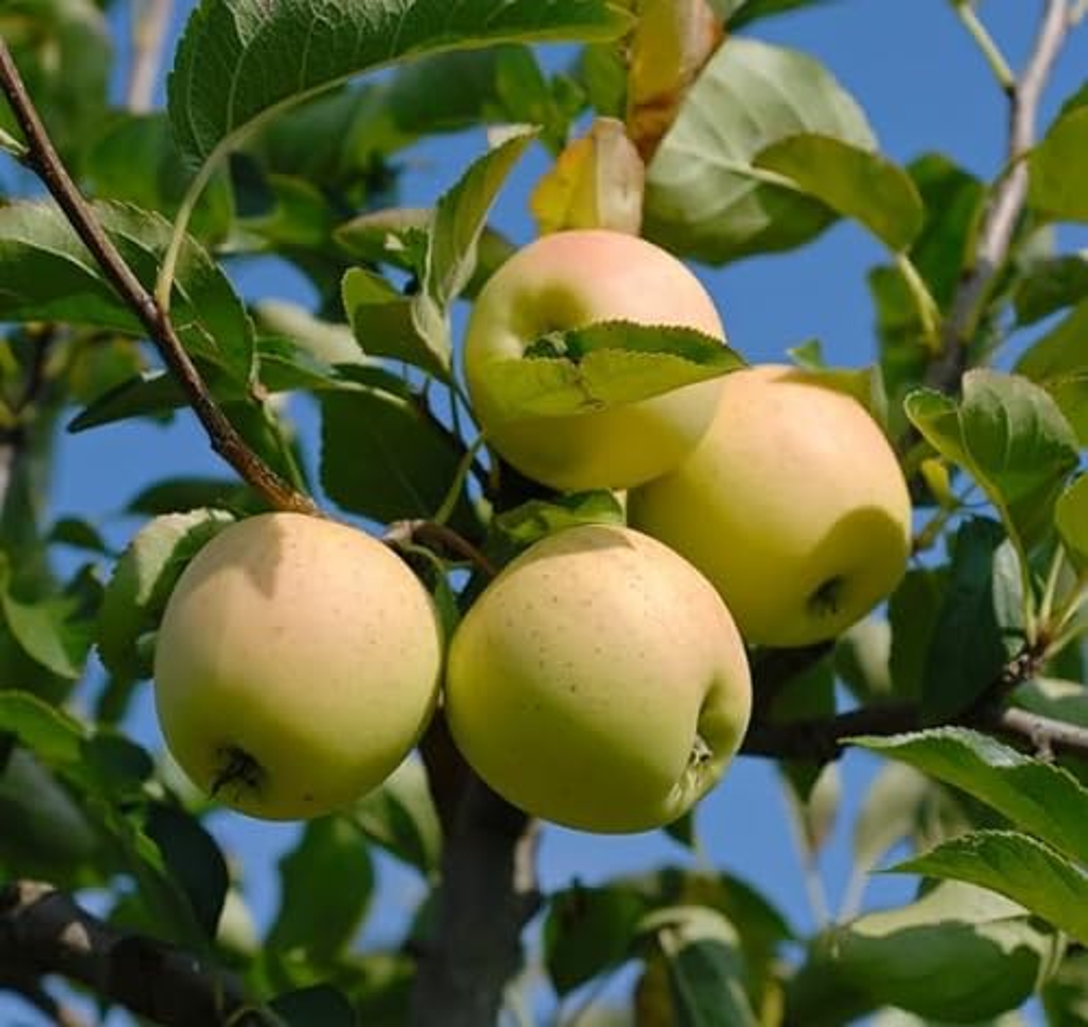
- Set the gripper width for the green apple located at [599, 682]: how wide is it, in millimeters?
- 73 mm
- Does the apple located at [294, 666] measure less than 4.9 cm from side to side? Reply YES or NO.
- NO
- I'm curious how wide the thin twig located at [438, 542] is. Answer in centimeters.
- 0.6 cm
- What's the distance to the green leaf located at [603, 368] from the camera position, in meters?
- 0.747 m
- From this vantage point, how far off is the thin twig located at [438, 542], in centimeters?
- 81.7 cm
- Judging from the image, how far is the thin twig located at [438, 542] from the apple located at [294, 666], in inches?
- 4.0 in
